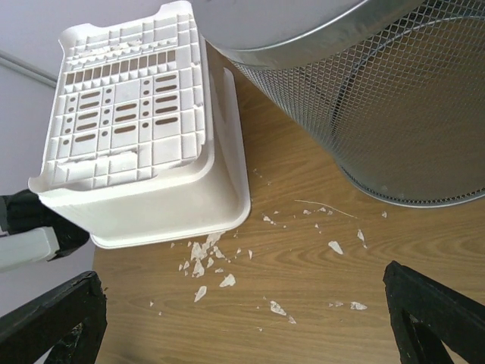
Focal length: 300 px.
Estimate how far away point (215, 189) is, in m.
0.38
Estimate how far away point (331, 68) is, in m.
0.14
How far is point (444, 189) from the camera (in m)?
0.28
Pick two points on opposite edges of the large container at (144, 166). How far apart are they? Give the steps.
Physical span ≈ 35.1 cm
Opposite edges: (114, 26), (148, 243)
Span in pixels = √((148 - 114)² + (243 - 26)²) = 220 px
